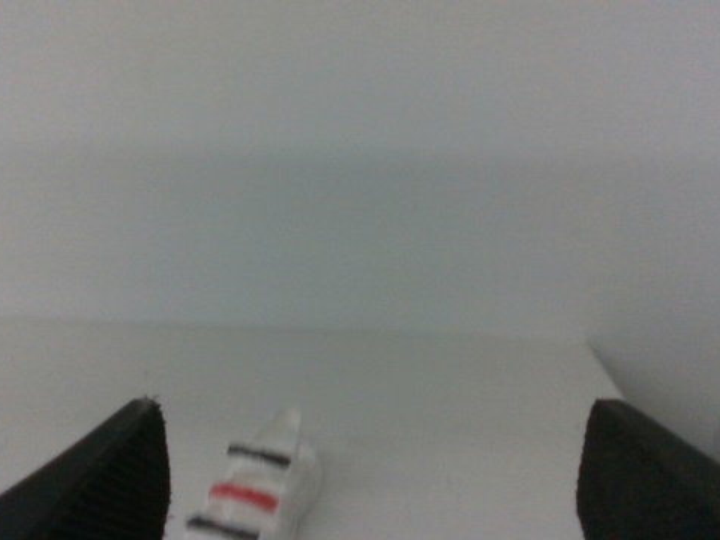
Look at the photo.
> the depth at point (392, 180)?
Maybe 61.4 centimetres.
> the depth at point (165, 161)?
Maybe 60.5 centimetres.
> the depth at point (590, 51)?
Maybe 57.9 centimetres.
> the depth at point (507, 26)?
Maybe 57.0 centimetres.
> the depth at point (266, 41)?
Maybe 57.0 centimetres.
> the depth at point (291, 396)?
Maybe 54.2 centimetres.
